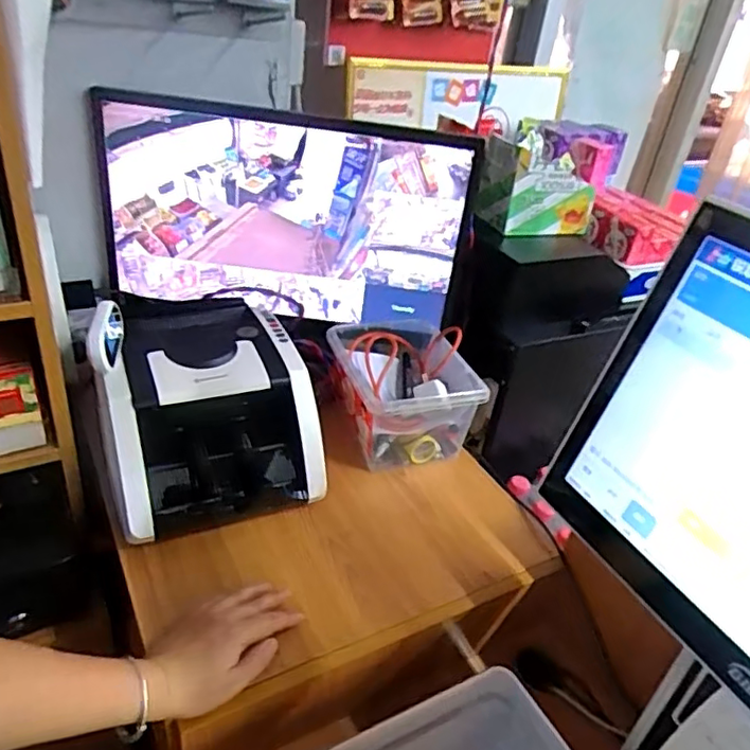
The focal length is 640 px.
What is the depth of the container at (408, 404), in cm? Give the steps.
Edges: (343, 395), (490, 395)
True size ≈ 19.7 cm
Size in the image = 490 - 343 = 147 px
Distance from the camera = focal length * true size / size in the image = 640 * 19.7 / 147 = 85.8 cm
